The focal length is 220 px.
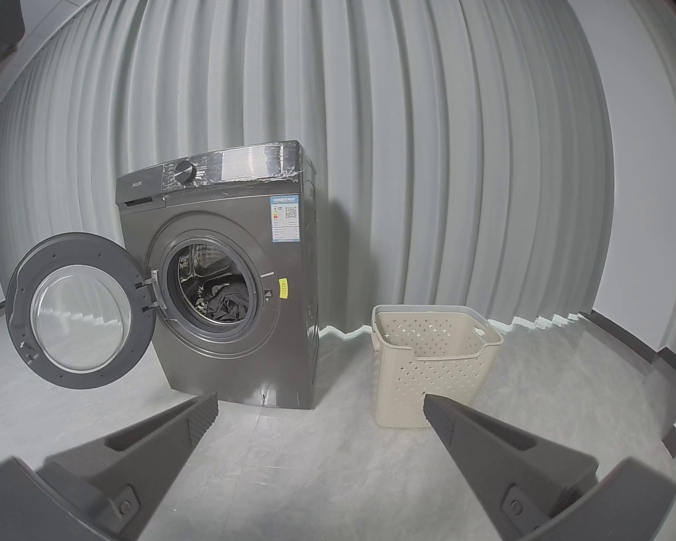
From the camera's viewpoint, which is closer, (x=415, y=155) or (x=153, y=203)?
(x=153, y=203)

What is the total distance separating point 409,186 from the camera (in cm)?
103.8

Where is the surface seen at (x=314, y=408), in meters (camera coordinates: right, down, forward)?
(-0.077, 0.503, 0.726)

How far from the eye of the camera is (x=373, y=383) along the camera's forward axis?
0.725 metres

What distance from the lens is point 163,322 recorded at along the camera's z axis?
60.3 cm

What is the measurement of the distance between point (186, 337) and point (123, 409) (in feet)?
1.585

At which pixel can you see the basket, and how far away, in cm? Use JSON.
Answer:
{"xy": [427, 358], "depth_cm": 55.1}

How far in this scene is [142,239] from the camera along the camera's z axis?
52.1 centimetres

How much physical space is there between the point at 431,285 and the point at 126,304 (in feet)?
4.279

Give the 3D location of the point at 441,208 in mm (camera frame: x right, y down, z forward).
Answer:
(515, -309, 1053)

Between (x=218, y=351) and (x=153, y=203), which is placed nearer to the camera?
(x=153, y=203)

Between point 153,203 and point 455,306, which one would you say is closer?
point 153,203

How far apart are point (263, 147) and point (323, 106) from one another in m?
0.686

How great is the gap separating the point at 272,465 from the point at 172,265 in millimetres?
678

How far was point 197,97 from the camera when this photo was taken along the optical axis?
83.1 centimetres

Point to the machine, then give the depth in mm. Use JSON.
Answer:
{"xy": [221, 204], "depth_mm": 501}

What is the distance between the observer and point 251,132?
92.6 cm

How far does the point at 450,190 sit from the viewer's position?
3.422 ft

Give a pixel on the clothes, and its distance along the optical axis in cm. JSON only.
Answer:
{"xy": [224, 301], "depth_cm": 72.4}

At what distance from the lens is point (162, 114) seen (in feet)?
2.729
